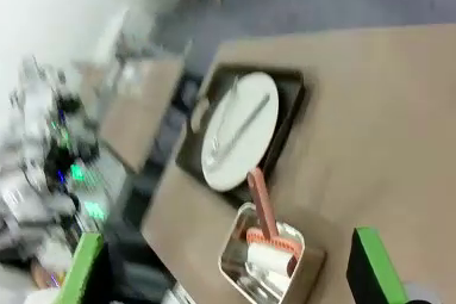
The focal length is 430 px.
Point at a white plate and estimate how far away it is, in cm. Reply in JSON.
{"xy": [228, 173], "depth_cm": 85.8}
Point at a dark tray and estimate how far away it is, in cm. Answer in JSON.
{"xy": [291, 86], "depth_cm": 82.5}
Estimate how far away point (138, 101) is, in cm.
232.9
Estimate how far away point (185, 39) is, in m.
4.210
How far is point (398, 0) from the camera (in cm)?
185.9
